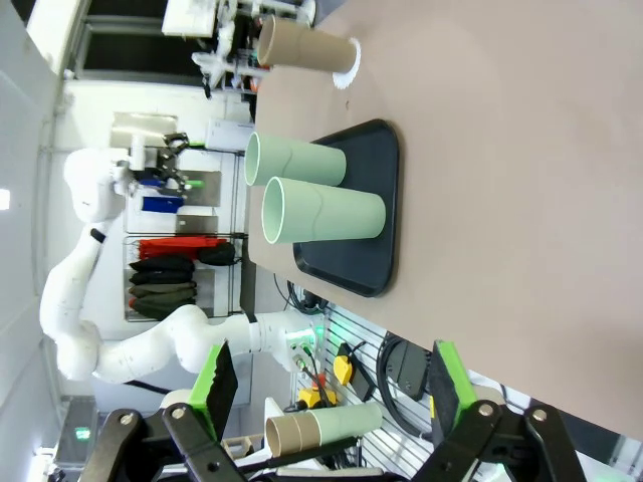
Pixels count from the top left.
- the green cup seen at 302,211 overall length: 6.8 inches
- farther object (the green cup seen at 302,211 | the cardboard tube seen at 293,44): The cardboard tube
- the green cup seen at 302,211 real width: 2.8 inches
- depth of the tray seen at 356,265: 22.9 inches
